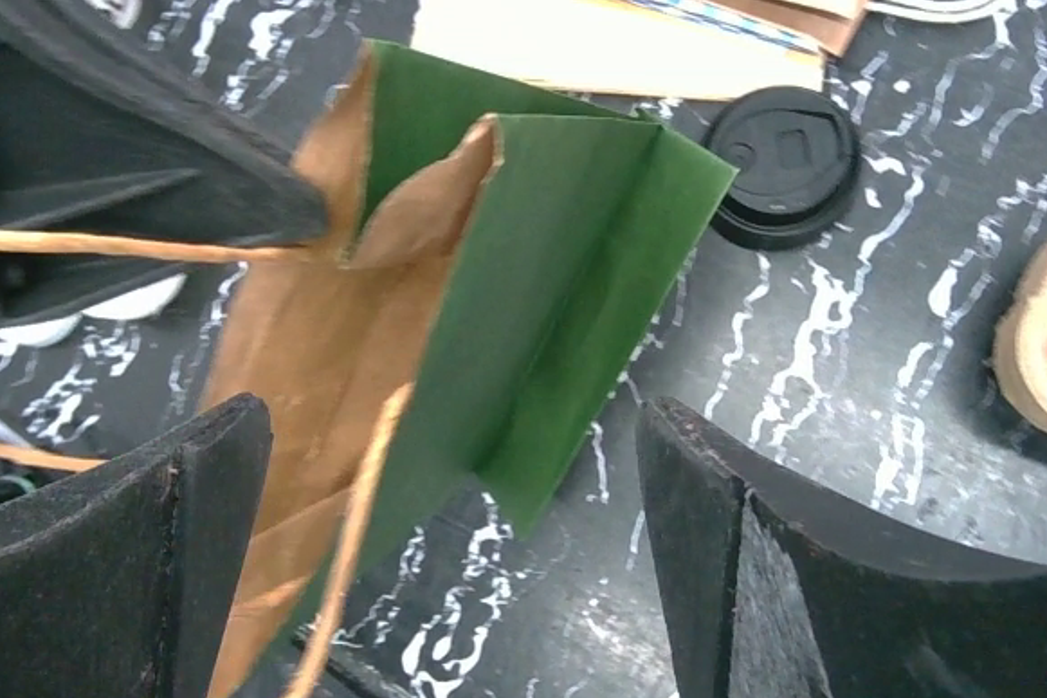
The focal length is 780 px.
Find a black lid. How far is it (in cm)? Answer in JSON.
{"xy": [781, 134], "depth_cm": 42.2}
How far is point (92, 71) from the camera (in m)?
0.151
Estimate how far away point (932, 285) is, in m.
0.417
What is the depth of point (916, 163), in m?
0.431
